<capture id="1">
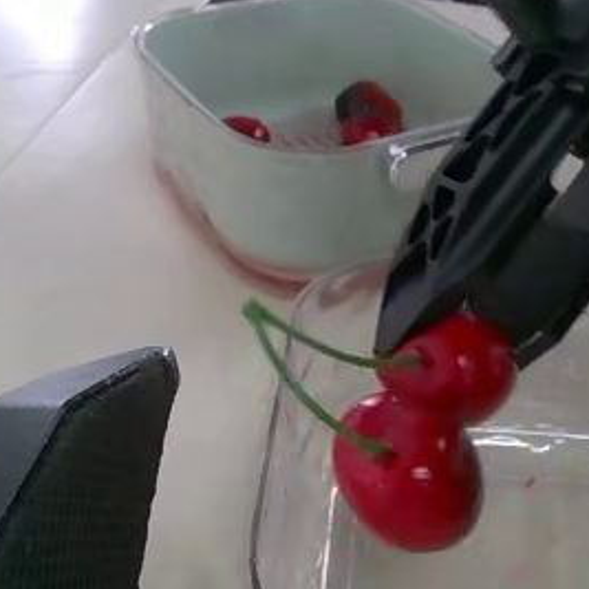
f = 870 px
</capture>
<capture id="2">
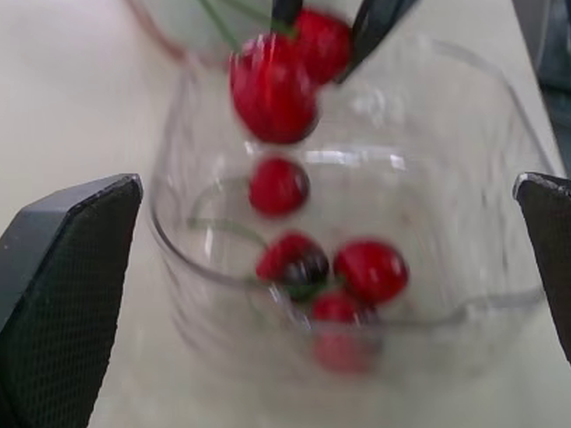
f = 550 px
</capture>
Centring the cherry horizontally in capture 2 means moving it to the left.
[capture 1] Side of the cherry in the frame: right.
